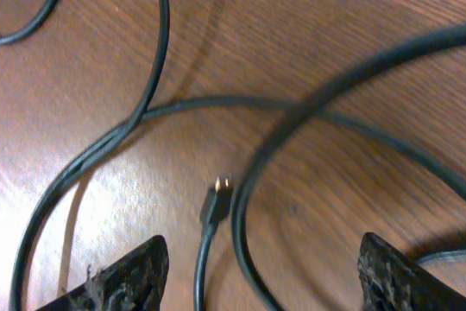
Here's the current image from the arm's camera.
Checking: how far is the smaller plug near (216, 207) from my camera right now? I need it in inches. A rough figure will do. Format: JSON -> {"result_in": 6}
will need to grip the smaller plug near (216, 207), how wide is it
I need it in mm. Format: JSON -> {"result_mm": 14}
